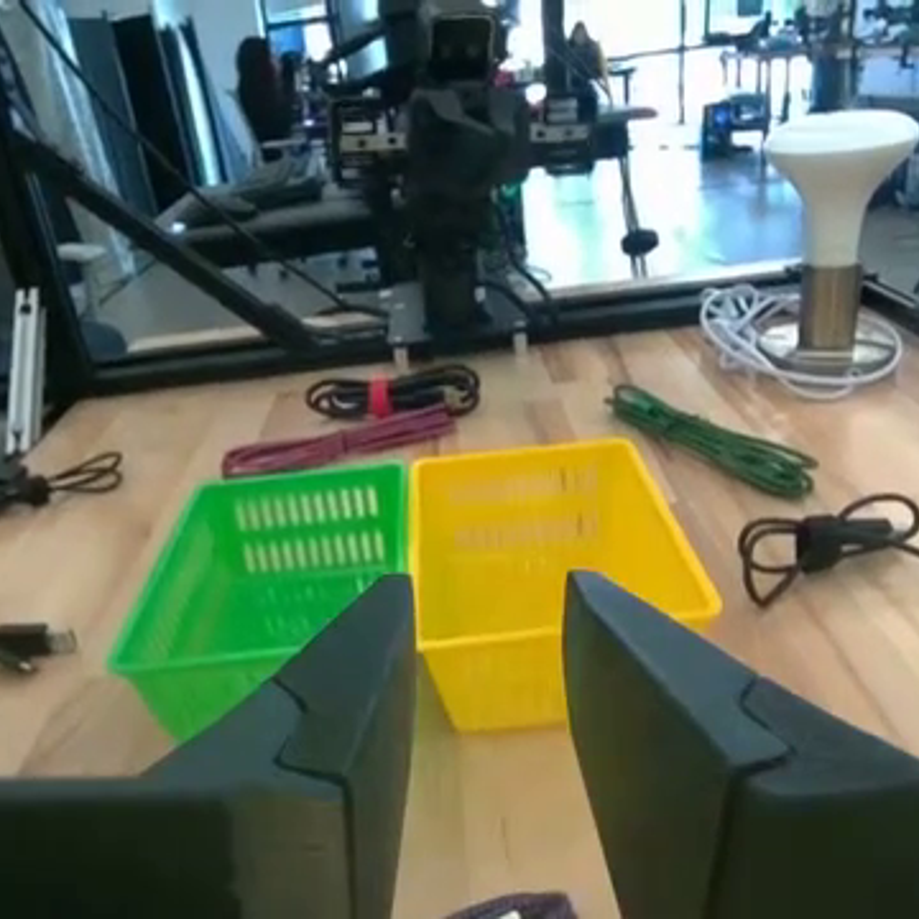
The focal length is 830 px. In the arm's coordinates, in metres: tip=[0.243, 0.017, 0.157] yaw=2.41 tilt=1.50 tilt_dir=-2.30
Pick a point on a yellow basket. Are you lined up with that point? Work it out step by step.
Yellow basket: pixel (534, 514)
Spot straight below the gripper: below the picture
Error right in the picture ≈ 0.034 m
Error up in the picture ≈ 0.289 m
Picture right, in the arm's axes = (cos(yaw), sin(yaw)) = (cos(2.41), sin(2.41)) = (-0.744, 0.668)
Picture up, in the arm's axes = (-sin(yaw), cos(yaw)) = (-0.668, -0.744)
Move = error right × picture right + error up × picture up = 0.034 × (-0.744, 0.668) + 0.289 × (-0.668, -0.744) = (-0.218, -0.192) m
Goal = tip + move = (0.243, 0.017) + (-0.218, -0.192) = (0.025, -0.175) m
Distance to move = √((-0.218)² + (-0.192)²) = 0.290 m
Lined up (within 0.02 m)? 0.290 ≥ 0.02, so no
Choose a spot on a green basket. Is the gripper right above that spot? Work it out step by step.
Green basket: pixel (284, 539)
Spot straight below the gripper: below the picture
Error right in the picture ≈ -0.098 m
Error up in the picture ≈ 0.292 m
Picture right, in the arm's axes = (cos(yaw), sin(yaw)) = (cos(2.41), sin(2.41)) = (-0.744, 0.668)
Picture up, in the arm's axes = (-sin(yaw), cos(yaw)) = (-0.668, -0.744)
Move = error right × picture right + error up × picture up = -0.098 × (-0.744, 0.668) + 0.292 × (-0.668, -0.744) = (-0.122, -0.283) m
Goal = tip + move = (0.243, 0.017) + (-0.122, -0.283) = (0.121, -0.266) m
Distance to move = √((-0.122)² + (-0.283)²) = 0.308 m
Lined up (within 0.02 m)? 0.308 ≥ 0.02, so no
